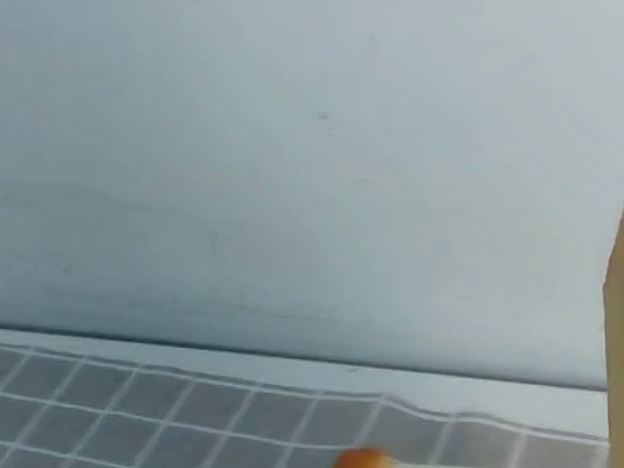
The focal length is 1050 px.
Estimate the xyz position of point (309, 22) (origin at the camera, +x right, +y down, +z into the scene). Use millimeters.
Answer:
(-1, -100, 504)

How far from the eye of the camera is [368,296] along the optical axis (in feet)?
2.11

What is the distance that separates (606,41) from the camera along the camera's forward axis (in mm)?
451

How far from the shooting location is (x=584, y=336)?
59.2 centimetres

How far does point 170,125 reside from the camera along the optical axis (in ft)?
1.96

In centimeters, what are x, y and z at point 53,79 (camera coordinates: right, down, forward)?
(-14.3, -8.6, 60.4)

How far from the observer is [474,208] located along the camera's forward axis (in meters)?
0.56

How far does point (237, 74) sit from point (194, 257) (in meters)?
0.17

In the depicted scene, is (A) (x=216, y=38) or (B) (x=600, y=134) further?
(A) (x=216, y=38)

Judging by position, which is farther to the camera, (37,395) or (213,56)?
(37,395)

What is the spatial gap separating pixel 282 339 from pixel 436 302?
0.431 ft

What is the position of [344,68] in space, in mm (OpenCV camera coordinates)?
(16, -81, 518)

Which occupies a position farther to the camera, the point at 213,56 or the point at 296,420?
the point at 296,420

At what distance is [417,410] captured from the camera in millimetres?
646

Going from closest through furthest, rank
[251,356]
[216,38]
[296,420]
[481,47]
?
[481,47] → [216,38] → [296,420] → [251,356]

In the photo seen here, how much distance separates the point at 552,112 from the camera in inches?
19.29

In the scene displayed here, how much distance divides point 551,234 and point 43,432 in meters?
0.39

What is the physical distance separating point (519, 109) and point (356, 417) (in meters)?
0.25

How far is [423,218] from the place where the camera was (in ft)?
1.89

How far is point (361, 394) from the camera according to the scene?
672 millimetres

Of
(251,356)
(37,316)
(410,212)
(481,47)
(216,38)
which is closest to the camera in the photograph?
(481,47)

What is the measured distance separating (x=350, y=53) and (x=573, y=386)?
0.26 m

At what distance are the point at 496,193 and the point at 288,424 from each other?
22.1 centimetres
